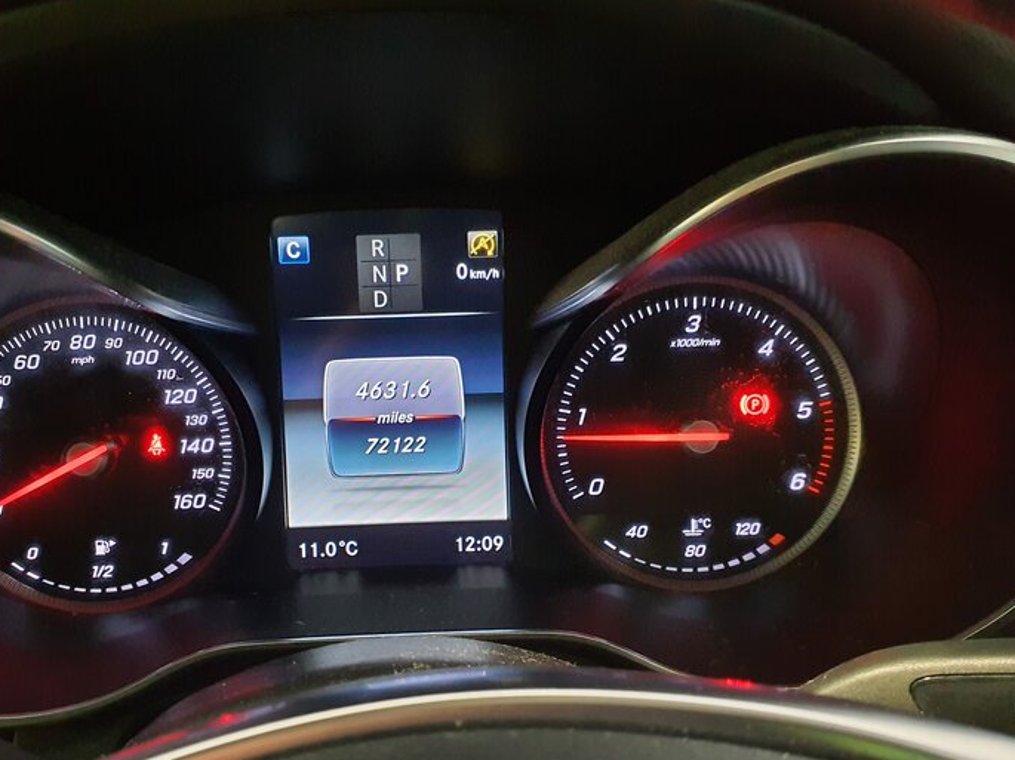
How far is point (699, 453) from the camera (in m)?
0.299
